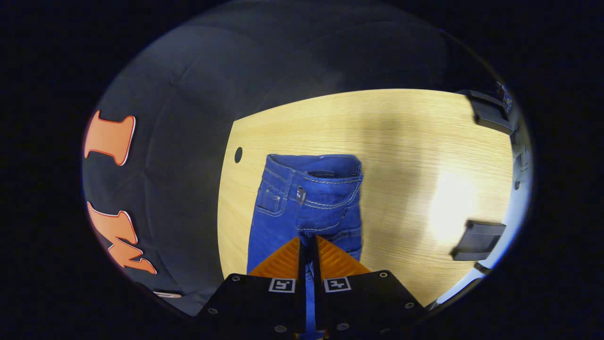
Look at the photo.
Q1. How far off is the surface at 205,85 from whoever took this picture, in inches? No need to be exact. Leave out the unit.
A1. 14

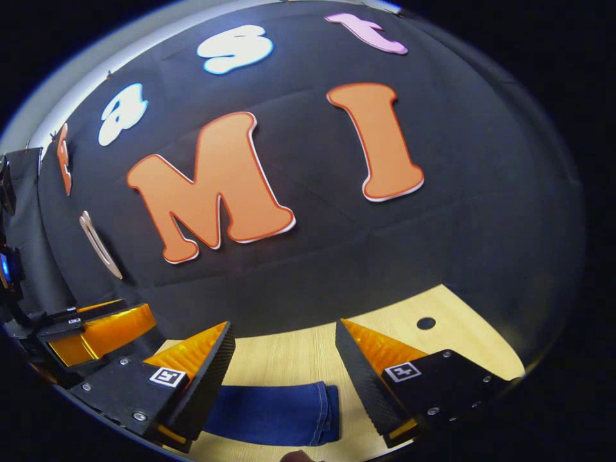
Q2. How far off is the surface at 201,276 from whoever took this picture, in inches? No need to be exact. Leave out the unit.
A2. 18

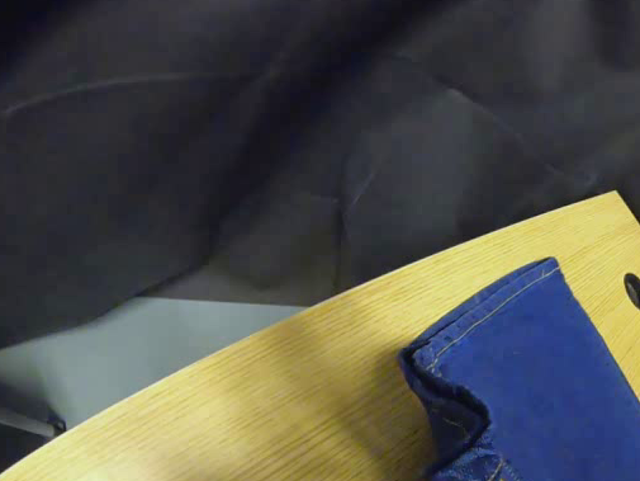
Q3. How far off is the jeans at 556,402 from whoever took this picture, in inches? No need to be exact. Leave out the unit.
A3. 11

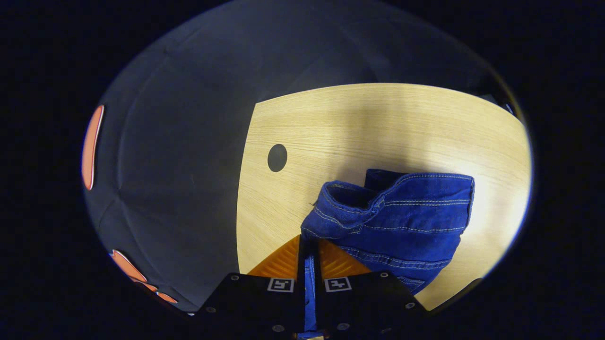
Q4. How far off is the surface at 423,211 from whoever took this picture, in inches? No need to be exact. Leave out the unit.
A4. 5

